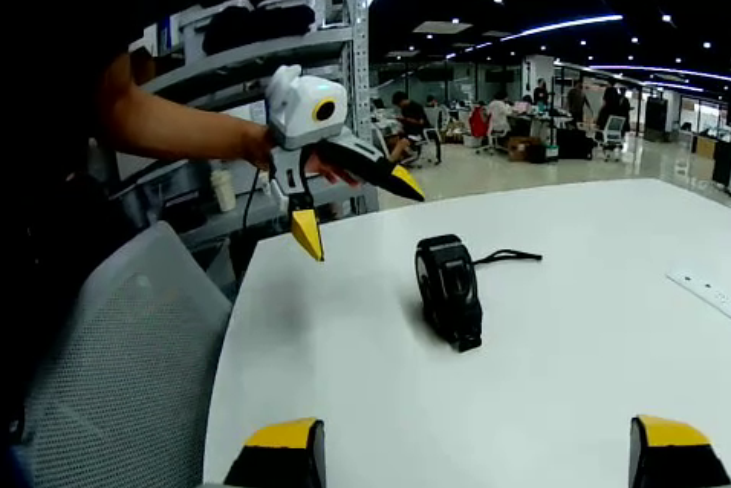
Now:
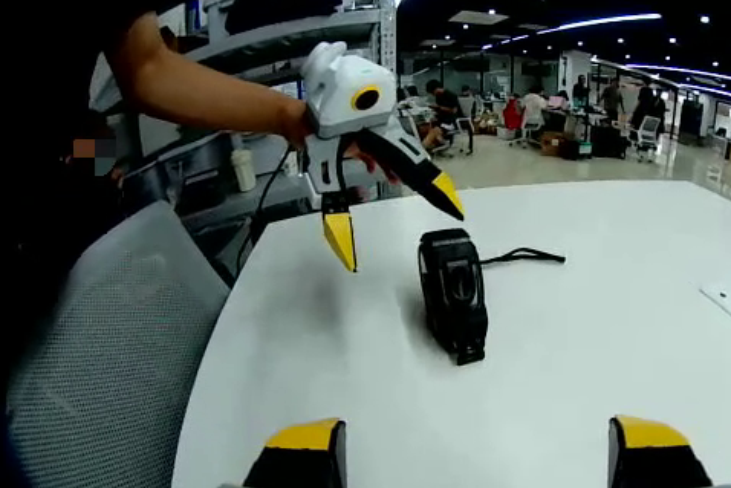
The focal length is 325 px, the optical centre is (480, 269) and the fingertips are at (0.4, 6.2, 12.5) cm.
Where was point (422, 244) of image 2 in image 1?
[420, 249]
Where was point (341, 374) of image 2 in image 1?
[348, 374]
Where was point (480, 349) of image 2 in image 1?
[478, 337]
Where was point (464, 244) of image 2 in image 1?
[457, 247]
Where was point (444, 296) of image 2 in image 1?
[443, 291]
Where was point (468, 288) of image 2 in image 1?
[464, 284]
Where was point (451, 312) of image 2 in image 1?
[450, 305]
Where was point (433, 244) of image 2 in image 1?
[430, 248]
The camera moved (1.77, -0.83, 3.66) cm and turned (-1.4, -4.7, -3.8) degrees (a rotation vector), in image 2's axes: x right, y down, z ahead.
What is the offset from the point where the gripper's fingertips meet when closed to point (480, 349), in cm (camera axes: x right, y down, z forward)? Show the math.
In image 1: (478, 337)
Lens distortion: small
Corrected for the turn = (478, 337) rotated by (1.4, 4.7, 3.8) degrees = (500, 330)
Parallax in x = 500 - 480 = 20 px
Pixels from centre = 500 - 480 = 20 px
Depth = (focal length × move right - pixels from centre × move ahead) / parallax = (325 × 1.77 - 20 × 3.66) / 20 = (575.25 - 73.2) / 20 = 502.05 / 20 = 25.1 cm
Right of the camera = (x - centre x) × depth / focal length = (480 - 480) × 25.1 / 325 = 0.0 cm
Down from the camera = (y - centre y) × depth / focal length = (349 - 269) × 25.1 / 325 = 6.2 cm
Offset = (right, down, depth) - fingertips = (0.0, 6.2, 25.1) - (0.4, 6.2, 12.5) = (-0.4, 0.0, 12.6) cm
If I closed now, would that point be between the fingertips? no
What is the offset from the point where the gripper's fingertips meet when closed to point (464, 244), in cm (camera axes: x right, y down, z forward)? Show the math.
In image 1: (457, 247)
Lens distortion: small
Corrected for the turn = (457, 247) rotated by (1.4, 4.7, 3.8) degrees = (485, 238)
Parallax in x = 485 - 464 = 21 px
Pixels from centre = 485 - 480 = 5 px
Depth = (focal length × move right - pixels from centre × move ahead) / parallax = (325 × 1.77 - 5 × 3.66) / 21 = (575.25 - 18.3) / 21 = 556.95 / 21 = 26.5 cm
Right of the camera = (x - centre x) × depth / focal length = (464 - 480) × 26.5 / 325 = -1.3 cm
Down from the camera = (y - centre y) × depth / focal length = (244 - 269) × 26.5 / 325 = -2.0 cm
Offset = (right, down, depth) - fingertips = (-1.3, -2.0, 26.5) - (0.4, 6.2, 12.5) = (-1.7, -8.2, 14.0) cm
If I closed now, would that point be between the fingertips? no
